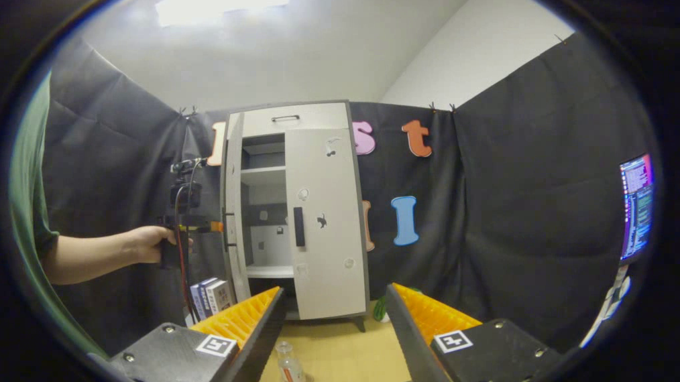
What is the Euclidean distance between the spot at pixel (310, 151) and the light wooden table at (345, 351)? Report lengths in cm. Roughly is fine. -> 89
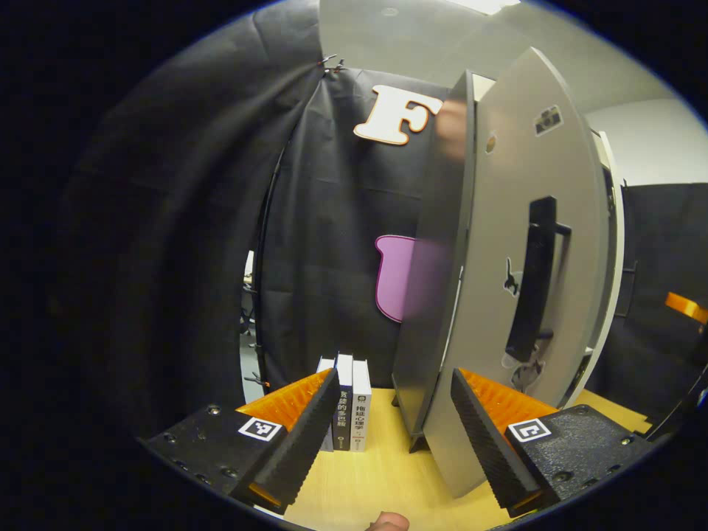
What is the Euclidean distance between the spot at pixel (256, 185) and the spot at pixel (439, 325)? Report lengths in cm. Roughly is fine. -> 59
